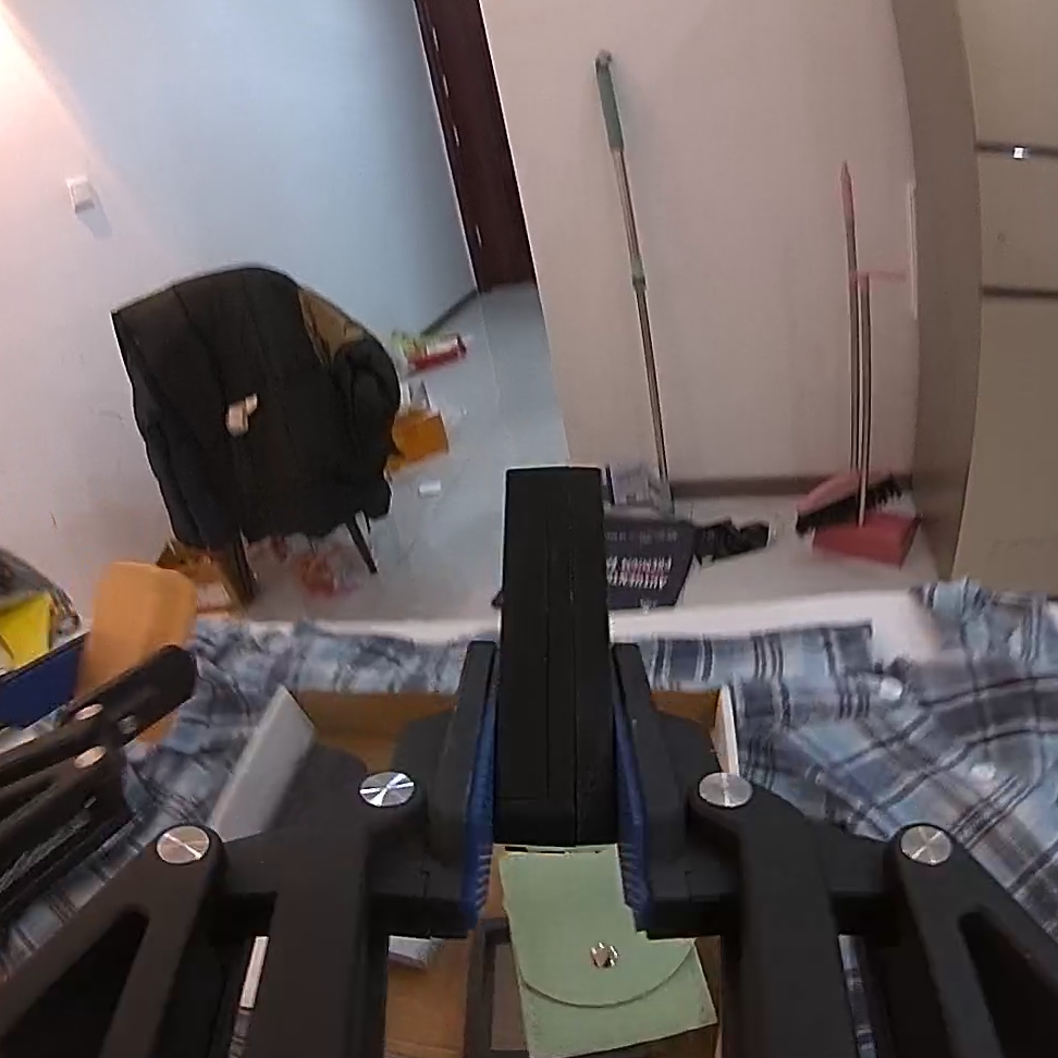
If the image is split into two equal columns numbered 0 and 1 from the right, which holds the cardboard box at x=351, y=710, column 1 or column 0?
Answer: column 1
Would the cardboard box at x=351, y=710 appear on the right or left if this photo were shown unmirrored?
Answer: left
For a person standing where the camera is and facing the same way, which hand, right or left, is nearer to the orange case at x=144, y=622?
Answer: left
